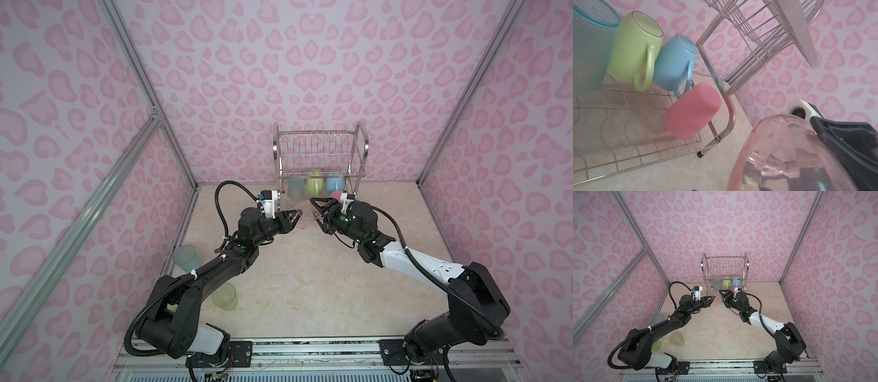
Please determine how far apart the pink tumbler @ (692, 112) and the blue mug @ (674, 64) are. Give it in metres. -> 0.112
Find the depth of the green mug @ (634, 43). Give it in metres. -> 0.280
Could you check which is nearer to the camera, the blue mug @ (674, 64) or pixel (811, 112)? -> pixel (811, 112)
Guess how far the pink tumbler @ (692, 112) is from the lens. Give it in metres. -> 0.301
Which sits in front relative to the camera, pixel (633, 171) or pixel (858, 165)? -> pixel (858, 165)
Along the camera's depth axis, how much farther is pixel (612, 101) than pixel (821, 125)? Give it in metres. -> 0.228
